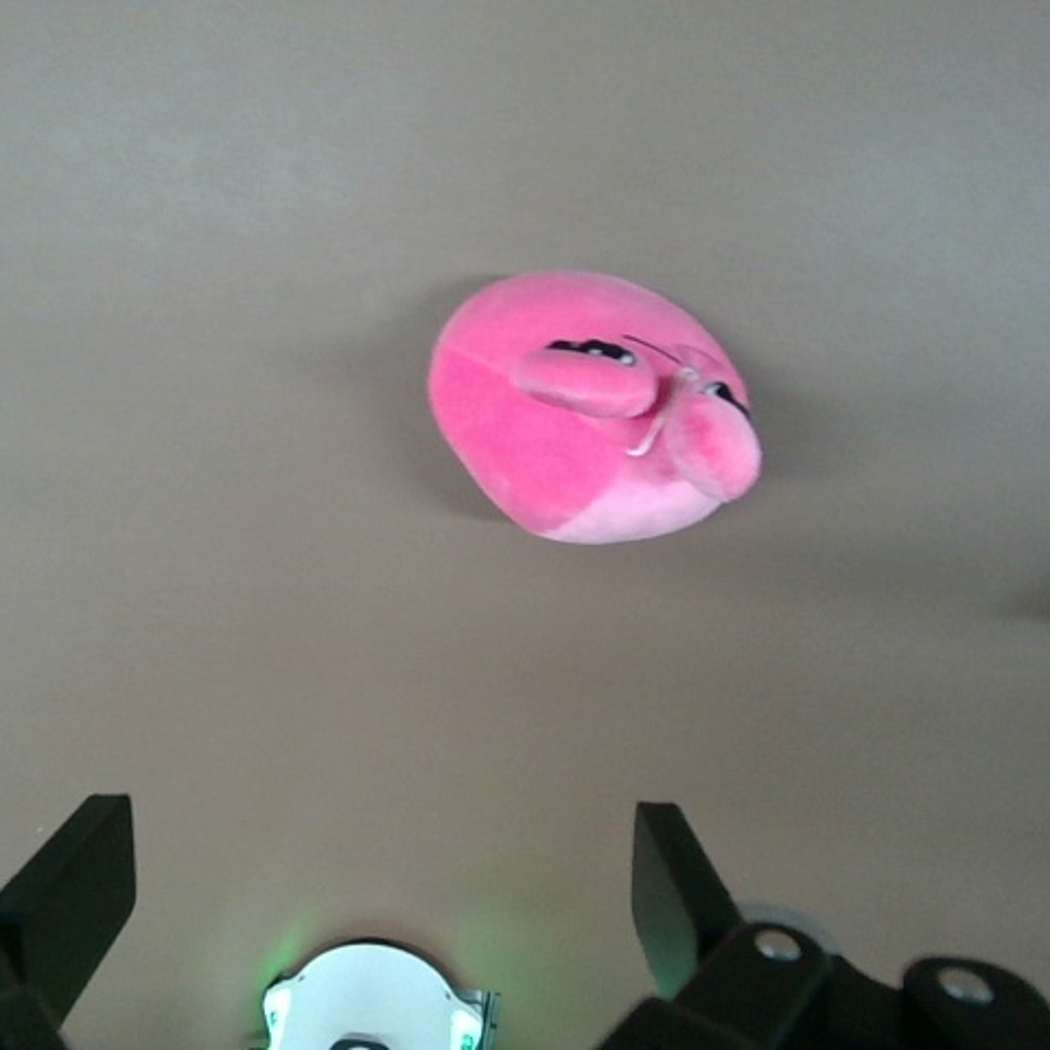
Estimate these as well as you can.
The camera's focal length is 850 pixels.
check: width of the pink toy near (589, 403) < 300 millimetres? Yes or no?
Yes
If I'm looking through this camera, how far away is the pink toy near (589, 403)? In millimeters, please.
In this image, the depth of the pink toy near (589, 403) is roughly 360 millimetres.
